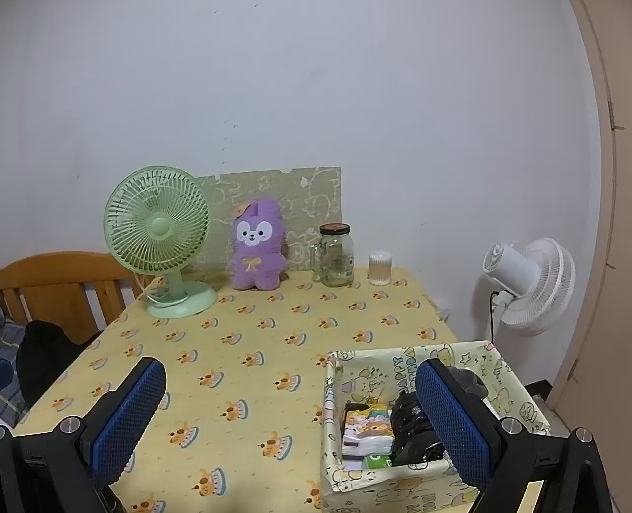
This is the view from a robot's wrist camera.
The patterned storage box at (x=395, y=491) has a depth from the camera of 0.167 m.
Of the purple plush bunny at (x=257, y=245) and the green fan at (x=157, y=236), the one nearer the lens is the green fan.
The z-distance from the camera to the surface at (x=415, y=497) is 0.174 m.
